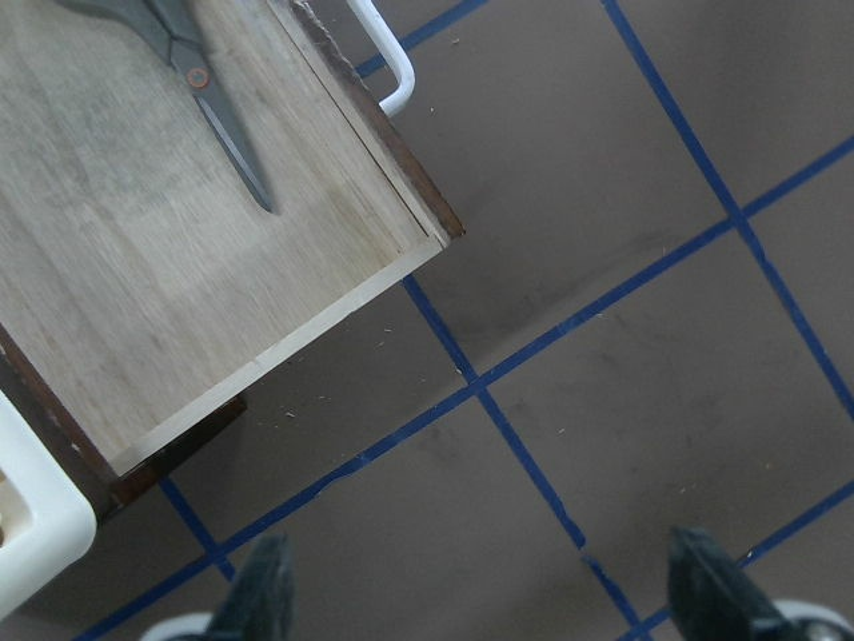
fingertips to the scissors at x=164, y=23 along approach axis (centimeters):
19
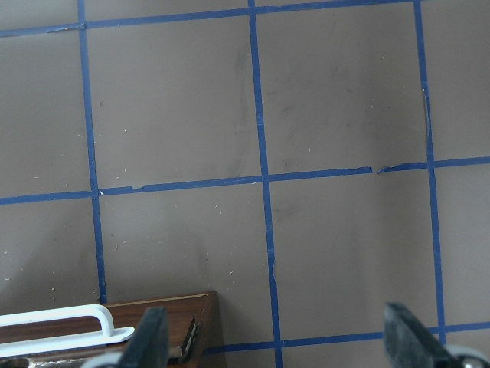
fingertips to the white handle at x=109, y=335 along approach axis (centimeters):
20
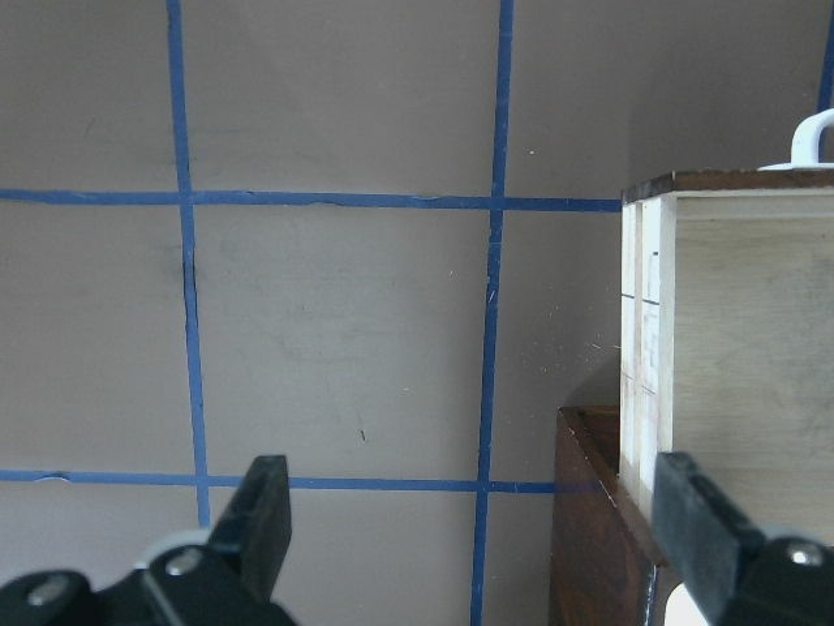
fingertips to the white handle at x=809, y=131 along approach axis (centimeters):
20
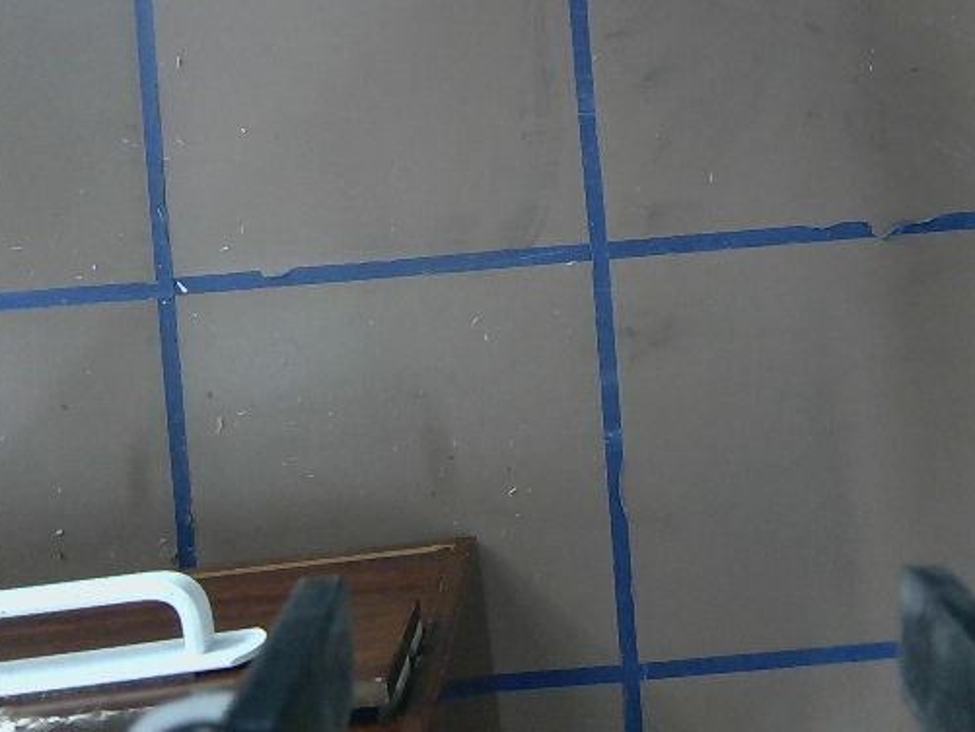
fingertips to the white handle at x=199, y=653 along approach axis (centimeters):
20
